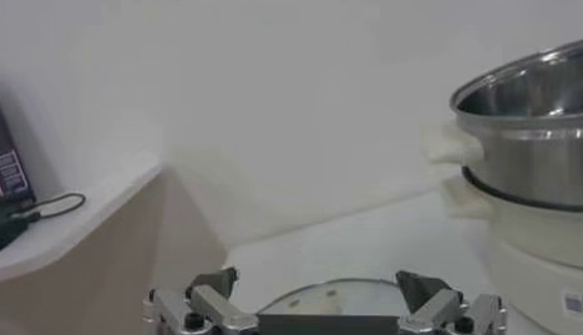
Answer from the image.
**Judge whether the point at (369,212) lies more than 100 cm away from the camera.**
No

**Which is further into the scene, the point at (381,108) or the point at (554,55)?**
The point at (381,108) is the farther one.

**Please determine how far apart the point at (574,187) and the point at (369,212) are. [centimetres]**
My estimate is 46.5 cm.

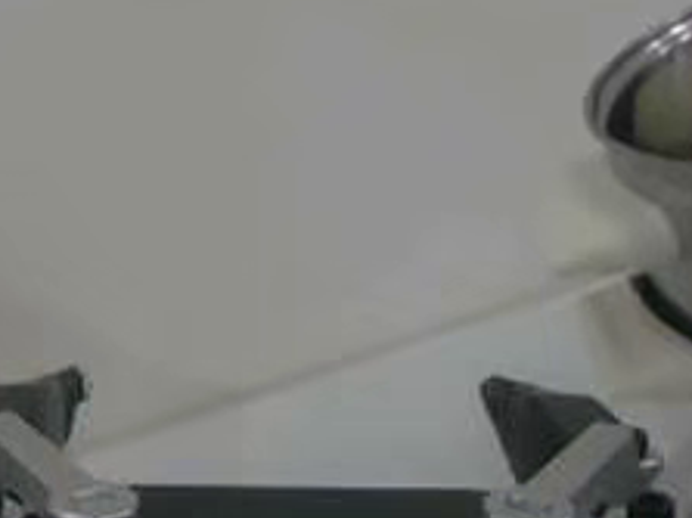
**Judge whether the point at (231,103) lies more than 200 cm away from the camera.**
No

**Which is further into the scene, the point at (647,159) or the point at (290,426)?**
The point at (290,426) is the farther one.

**Please determine how far apart the point at (290,426) and the point at (175,268) are. [centimetres]**
My estimate is 14.2 cm.

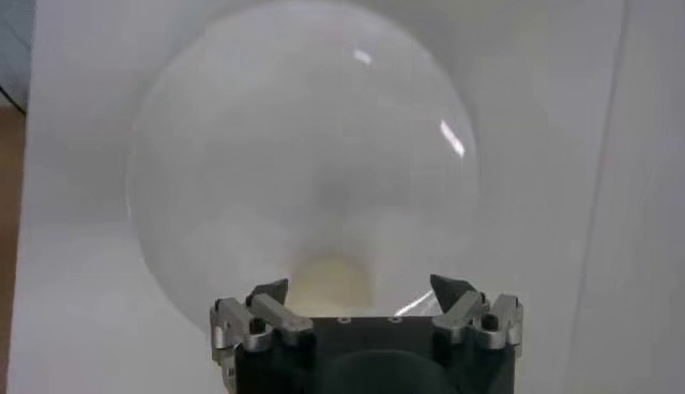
**Judge whether the point at (484,258) lies more than 20 cm away from the camera.**
Yes

**Please determine how far apart the point at (130,175) and the point at (29,315) are. [centimetres]**
My estimate is 13.2 cm.

